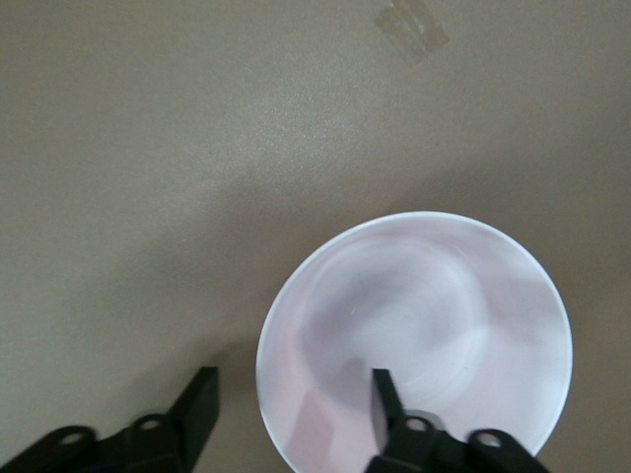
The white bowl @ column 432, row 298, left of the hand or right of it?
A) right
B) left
A
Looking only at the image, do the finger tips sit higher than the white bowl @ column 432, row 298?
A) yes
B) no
B
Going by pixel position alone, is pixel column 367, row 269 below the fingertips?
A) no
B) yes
A
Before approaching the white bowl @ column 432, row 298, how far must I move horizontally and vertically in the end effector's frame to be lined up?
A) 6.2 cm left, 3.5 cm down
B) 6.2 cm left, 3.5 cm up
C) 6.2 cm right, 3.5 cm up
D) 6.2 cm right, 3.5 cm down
C
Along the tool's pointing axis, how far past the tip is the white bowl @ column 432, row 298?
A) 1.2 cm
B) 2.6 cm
A
